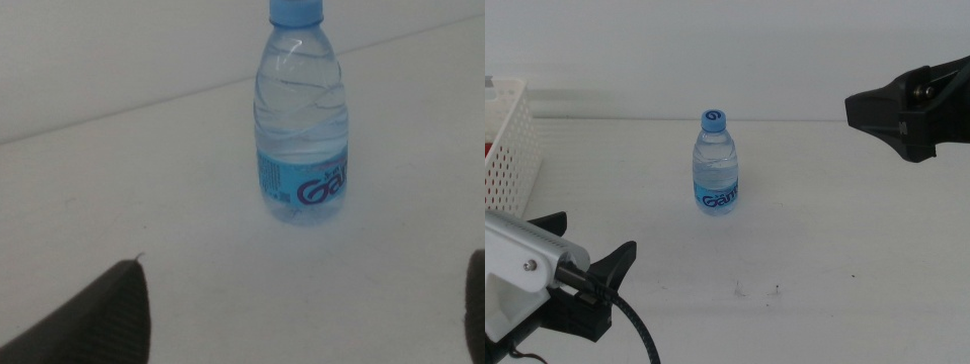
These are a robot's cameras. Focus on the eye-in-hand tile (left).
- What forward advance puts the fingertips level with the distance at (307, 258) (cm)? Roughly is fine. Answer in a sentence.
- Counting only the direction the gripper points, the distance at (307, 258) is ahead of the jaw tips by 21 centimetres.
